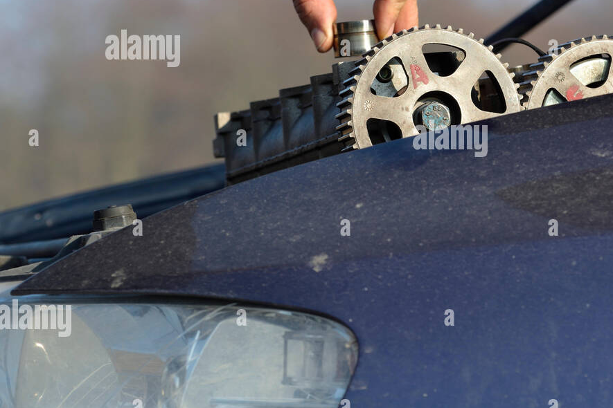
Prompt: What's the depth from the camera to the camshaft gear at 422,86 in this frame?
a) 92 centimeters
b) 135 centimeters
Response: a)

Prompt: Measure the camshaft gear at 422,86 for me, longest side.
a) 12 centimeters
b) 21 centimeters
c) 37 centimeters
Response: a)

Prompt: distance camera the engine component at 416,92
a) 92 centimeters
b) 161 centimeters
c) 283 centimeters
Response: a)

